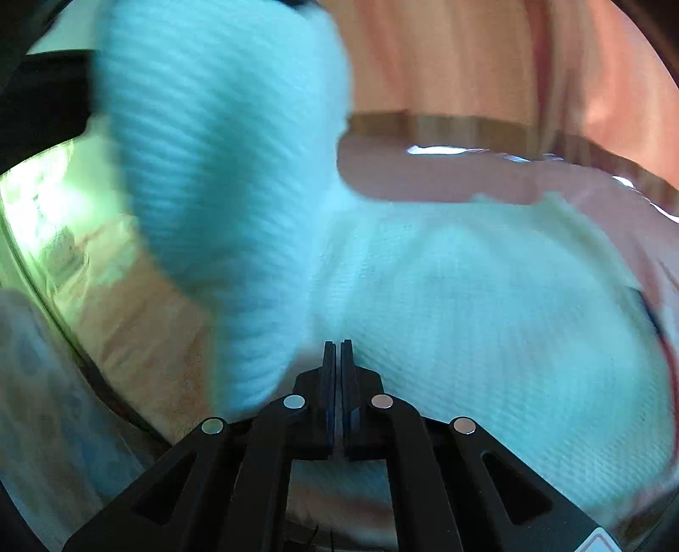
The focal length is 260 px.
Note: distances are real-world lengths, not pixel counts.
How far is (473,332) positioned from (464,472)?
0.275ft

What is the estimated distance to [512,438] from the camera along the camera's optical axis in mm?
77

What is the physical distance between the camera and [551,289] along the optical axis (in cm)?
13.0

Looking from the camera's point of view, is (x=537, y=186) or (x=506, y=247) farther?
(x=537, y=186)

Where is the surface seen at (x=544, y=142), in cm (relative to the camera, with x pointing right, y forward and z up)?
(40.1, 33.8, 28.1)

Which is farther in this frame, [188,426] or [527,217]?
[527,217]

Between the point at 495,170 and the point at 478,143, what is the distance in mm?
92

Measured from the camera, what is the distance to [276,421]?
67 millimetres

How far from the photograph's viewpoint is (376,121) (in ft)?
1.595

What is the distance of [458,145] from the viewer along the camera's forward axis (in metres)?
0.421

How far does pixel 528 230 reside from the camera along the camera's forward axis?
0.594 ft

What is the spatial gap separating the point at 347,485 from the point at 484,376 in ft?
0.250

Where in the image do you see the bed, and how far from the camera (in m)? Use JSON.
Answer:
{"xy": [425, 178], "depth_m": 0.356}

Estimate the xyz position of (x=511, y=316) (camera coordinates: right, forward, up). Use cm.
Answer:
(9.5, 12.3, -1.8)

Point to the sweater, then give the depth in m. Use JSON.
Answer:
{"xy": [488, 319], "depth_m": 0.125}

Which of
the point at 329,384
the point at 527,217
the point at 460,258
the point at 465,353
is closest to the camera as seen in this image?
the point at 329,384

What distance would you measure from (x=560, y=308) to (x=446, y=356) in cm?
8.5

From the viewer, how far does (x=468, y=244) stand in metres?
0.176

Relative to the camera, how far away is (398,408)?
7.3 centimetres
